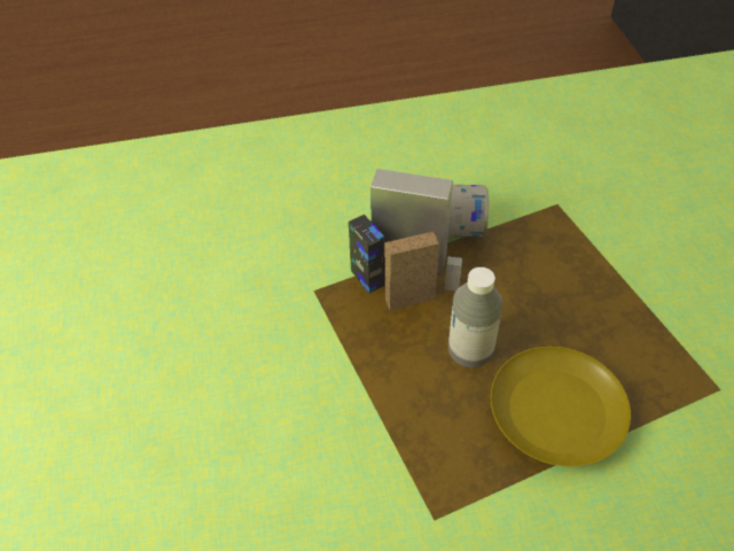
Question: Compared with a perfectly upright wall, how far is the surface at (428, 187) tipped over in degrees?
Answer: 90°

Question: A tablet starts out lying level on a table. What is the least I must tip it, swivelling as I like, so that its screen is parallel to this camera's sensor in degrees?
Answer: 40°

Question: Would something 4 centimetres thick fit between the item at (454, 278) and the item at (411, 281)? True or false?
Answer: false

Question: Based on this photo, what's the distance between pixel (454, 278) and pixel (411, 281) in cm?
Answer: 7 centimetres

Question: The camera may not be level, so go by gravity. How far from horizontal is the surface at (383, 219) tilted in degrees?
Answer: 90°

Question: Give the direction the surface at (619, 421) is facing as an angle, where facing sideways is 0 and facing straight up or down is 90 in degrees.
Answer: 55°

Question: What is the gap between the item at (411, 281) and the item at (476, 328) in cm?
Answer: 6 centimetres

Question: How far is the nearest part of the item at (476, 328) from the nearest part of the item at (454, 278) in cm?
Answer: 7 centimetres

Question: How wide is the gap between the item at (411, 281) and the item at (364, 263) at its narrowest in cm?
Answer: 2 centimetres

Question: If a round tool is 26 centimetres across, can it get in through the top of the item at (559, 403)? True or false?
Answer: false

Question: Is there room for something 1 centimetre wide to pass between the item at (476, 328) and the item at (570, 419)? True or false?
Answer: true

